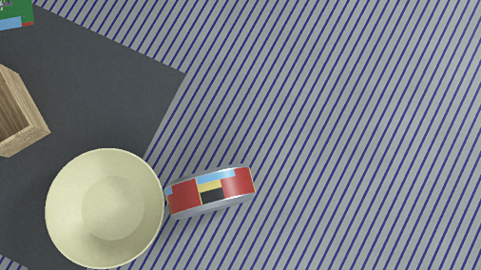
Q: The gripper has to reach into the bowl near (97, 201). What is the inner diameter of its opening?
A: Roughly 4.5 in
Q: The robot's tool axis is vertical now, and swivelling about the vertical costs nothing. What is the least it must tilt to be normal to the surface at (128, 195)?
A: Roughly 0°
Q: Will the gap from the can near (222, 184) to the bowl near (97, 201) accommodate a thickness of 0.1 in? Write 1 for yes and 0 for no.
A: 1
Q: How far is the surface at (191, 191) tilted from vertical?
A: Roughly 72°
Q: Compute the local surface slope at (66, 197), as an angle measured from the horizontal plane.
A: Roughly 45°
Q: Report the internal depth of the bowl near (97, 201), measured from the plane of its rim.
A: Roughly 1.1 in
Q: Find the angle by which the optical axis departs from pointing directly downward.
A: Roughly 9°
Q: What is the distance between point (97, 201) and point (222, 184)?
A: Roughly 6.2 in
